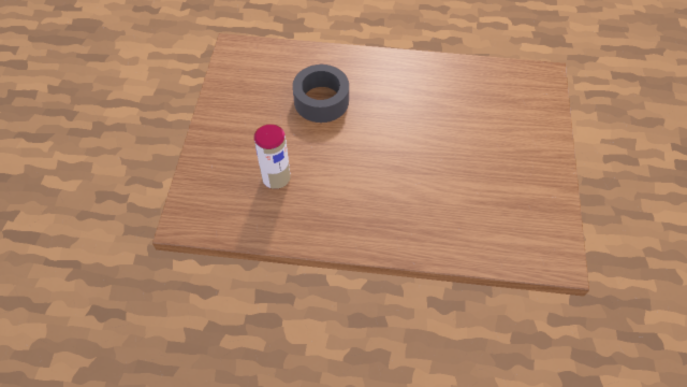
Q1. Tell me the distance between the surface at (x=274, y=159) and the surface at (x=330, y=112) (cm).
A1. 19.8 cm

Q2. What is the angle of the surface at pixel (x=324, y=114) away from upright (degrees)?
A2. 0 deg

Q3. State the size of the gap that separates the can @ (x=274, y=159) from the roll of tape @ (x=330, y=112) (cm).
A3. 12.2 cm

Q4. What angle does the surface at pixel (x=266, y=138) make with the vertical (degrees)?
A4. 90 deg

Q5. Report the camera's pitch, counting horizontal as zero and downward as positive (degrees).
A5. 58 deg

